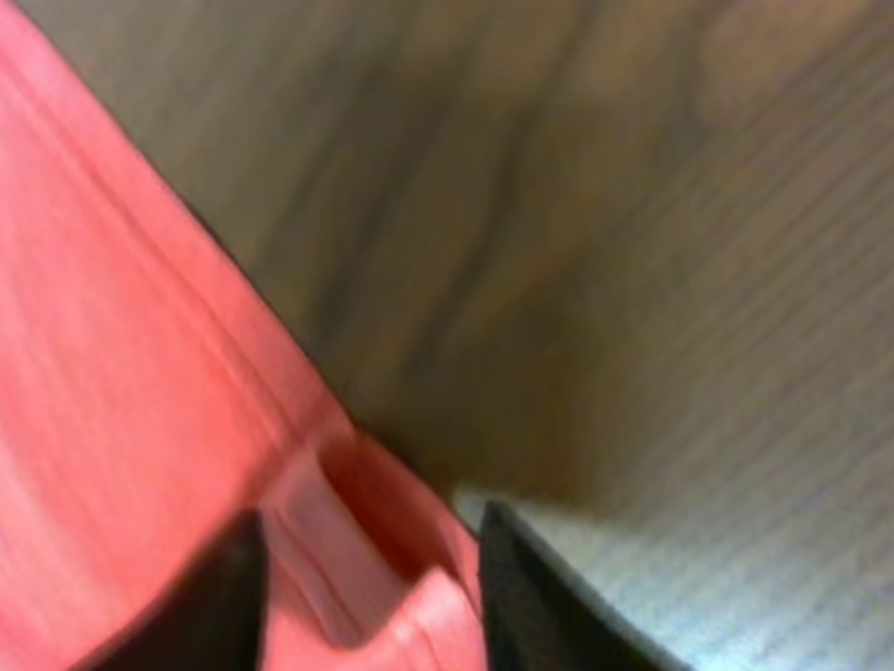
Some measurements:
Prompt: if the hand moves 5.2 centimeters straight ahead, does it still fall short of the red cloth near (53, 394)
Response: Yes

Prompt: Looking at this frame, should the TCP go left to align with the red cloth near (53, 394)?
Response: Yes

